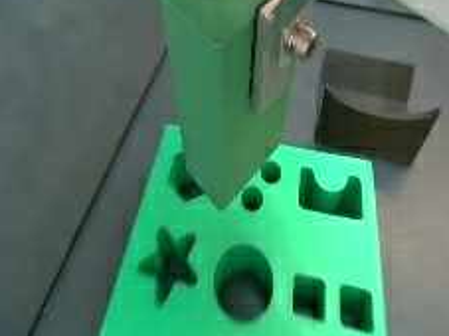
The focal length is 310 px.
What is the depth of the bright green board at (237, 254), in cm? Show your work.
Real size ≈ 23.0 cm
Edge pixels: (127, 254), (378, 254)
Size in pixels = 378 - 127 = 251 px
Distance from the camera = focal length * real size / size in pixels = 310 * 23.0 / 251 = 28.4 cm
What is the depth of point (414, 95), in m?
0.436
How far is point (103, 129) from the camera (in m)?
0.399
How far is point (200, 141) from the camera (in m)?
0.163
